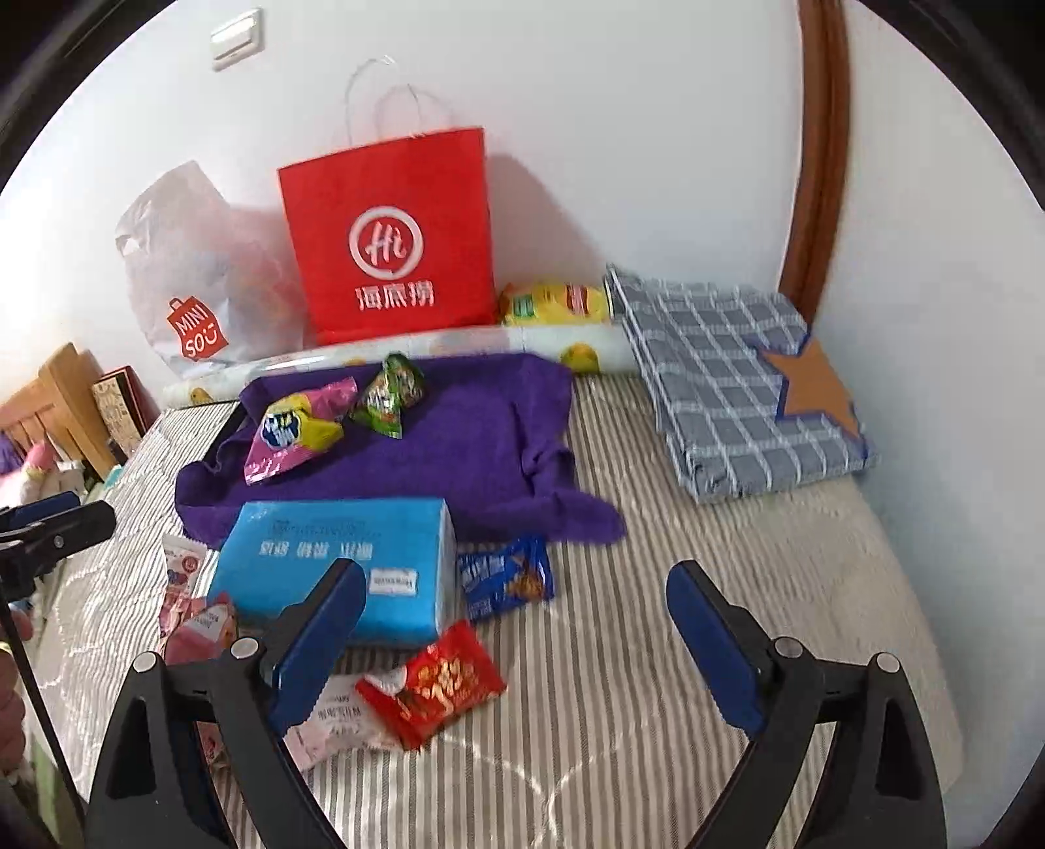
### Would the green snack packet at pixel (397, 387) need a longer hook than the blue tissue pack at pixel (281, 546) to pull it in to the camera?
yes

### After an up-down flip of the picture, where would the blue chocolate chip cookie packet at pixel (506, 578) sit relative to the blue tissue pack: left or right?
right

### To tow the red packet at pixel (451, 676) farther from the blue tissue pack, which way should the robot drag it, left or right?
right

